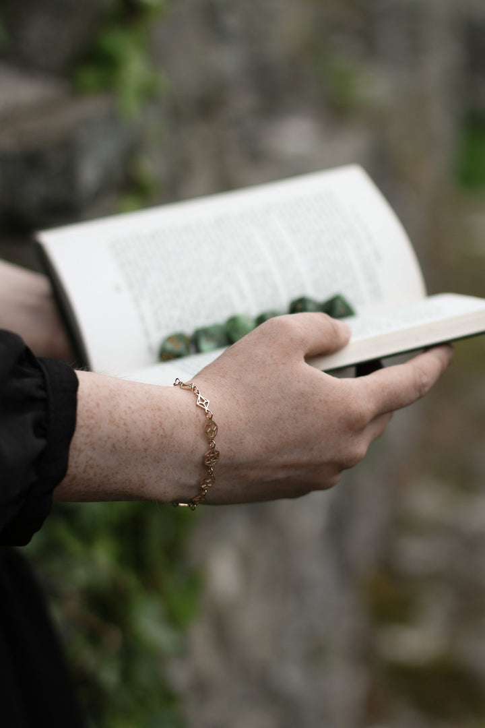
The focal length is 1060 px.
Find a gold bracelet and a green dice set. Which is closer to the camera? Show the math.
Gold bracelet: pixel (209, 454), depth ≈ 50.6 cm
Green dice set: pixel (244, 327), depth ≈ 59.5 cm
Compare the depths: 50.6 < 59.5
Closer to the camera: gold bracelet
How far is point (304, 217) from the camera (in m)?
0.64
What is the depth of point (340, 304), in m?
0.61
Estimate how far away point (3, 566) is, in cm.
63.0
